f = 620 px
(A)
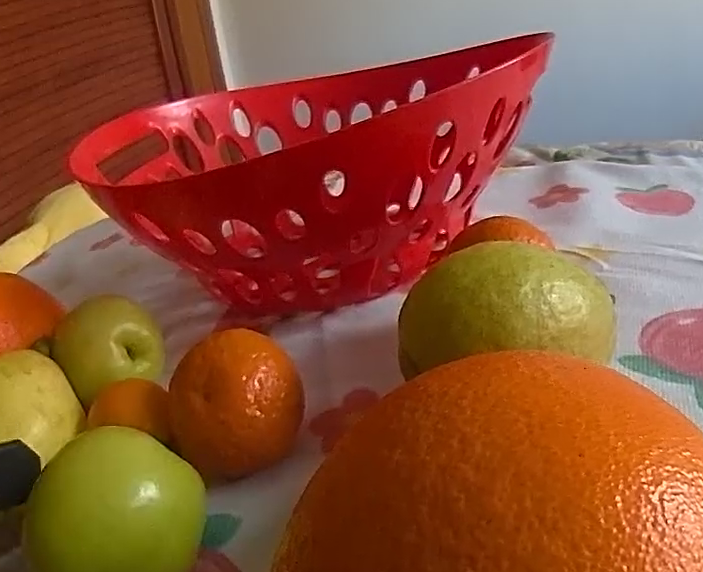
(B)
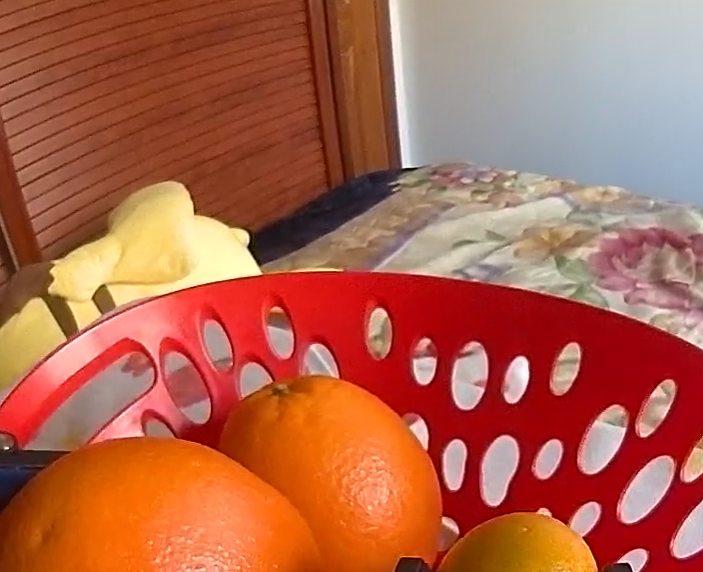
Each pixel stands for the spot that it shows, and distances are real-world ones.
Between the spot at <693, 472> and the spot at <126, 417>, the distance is 20.2 centimeters.
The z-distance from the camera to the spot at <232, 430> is 19.5 centimeters.
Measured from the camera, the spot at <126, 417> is 22.5 centimeters away.
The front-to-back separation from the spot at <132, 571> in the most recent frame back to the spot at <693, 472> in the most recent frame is 4.8 centimeters.
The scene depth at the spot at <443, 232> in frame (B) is 109.7 centimeters.
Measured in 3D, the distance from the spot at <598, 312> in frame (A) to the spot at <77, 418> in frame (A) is 18.0 centimeters.
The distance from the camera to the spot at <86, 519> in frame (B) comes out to 11.2 centimeters.
